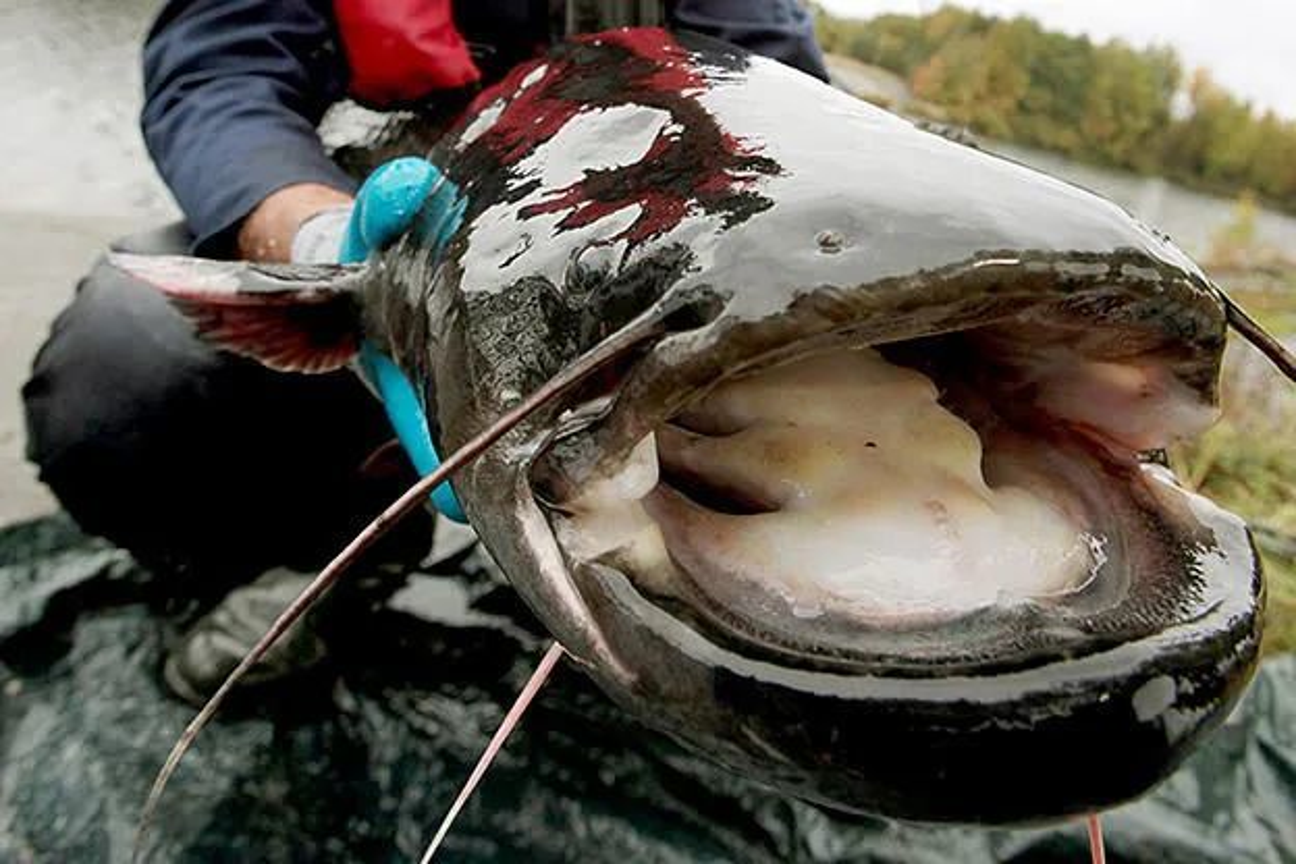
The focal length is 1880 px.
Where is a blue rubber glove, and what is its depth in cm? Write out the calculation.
Pixel: (376, 231)
Edges: (397, 160), (439, 509)
Apparent span = sqrt((439 - 397)^2 + (509 - 160)^2) = 352 px
Physical span: about 17.0 cm
Depth = focal length * physical span / apparent span = 1880 * 17.0 / 352 = 90.8 cm
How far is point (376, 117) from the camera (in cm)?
135.0
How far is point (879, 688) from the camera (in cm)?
61.9
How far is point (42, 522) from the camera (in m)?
1.32
